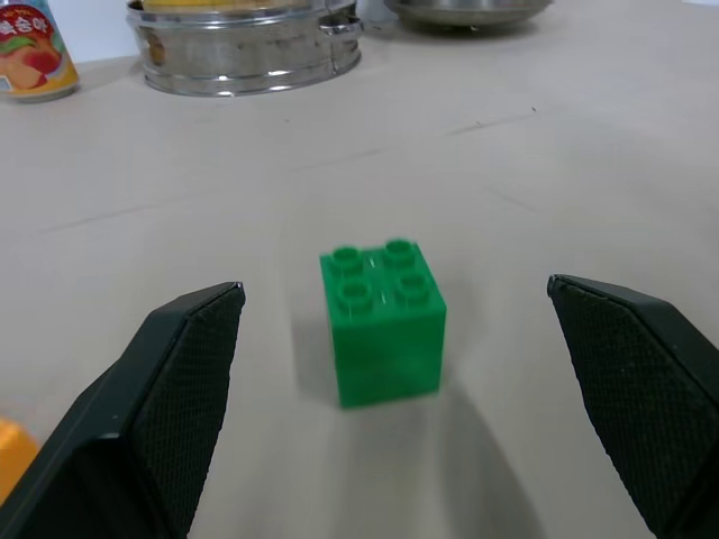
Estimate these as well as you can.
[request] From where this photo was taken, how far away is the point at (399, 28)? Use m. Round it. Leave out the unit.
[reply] 0.53
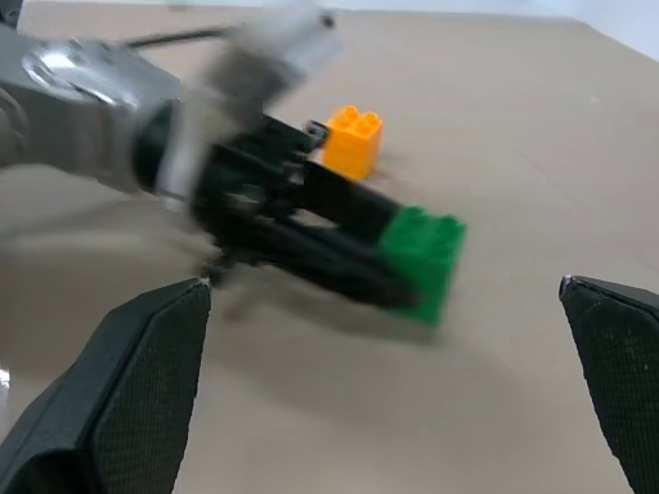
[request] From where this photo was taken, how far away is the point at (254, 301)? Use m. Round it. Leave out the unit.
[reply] 0.25
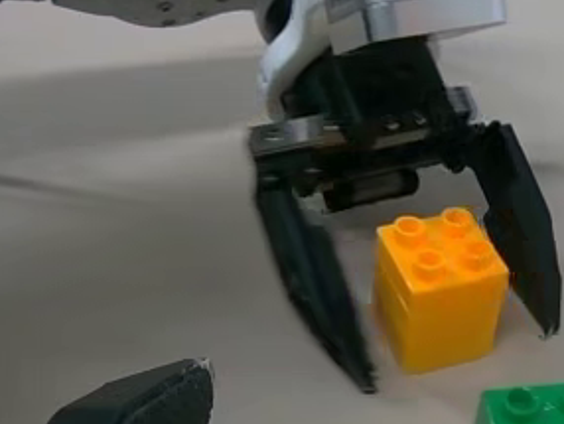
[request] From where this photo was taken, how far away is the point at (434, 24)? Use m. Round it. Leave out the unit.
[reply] 0.21
